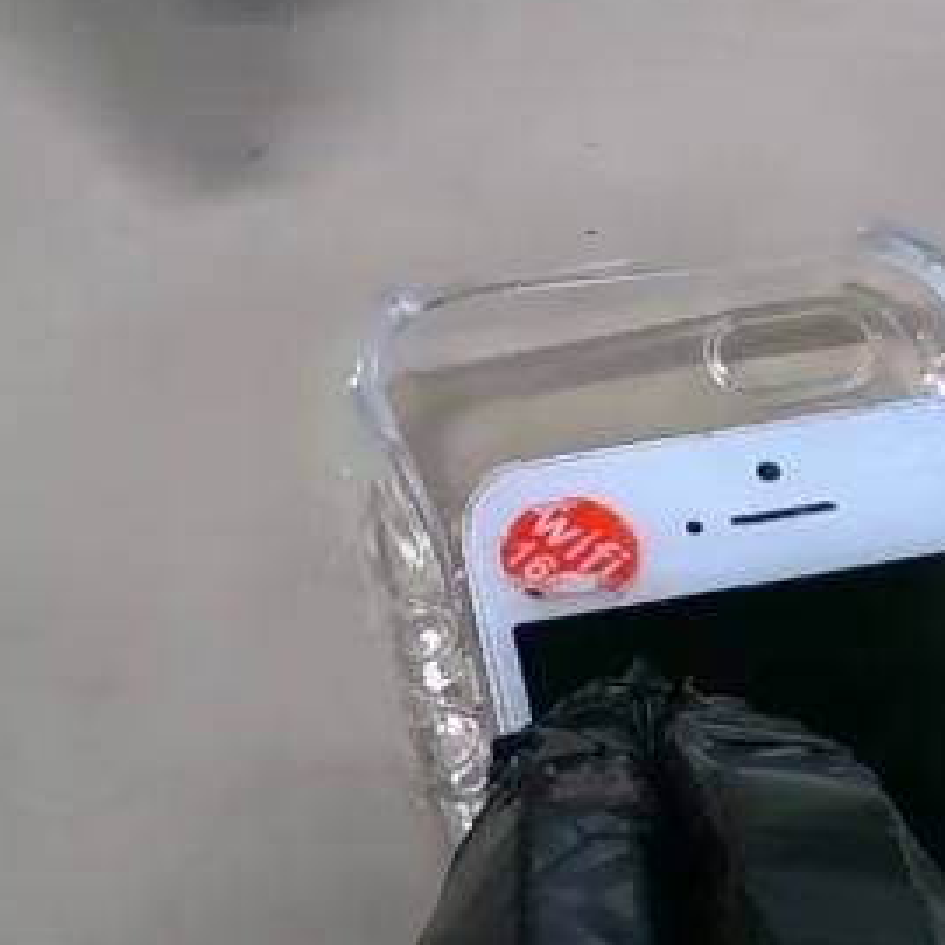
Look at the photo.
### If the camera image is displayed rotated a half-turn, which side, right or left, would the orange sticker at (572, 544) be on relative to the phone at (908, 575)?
Right

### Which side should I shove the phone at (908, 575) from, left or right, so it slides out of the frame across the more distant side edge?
Right

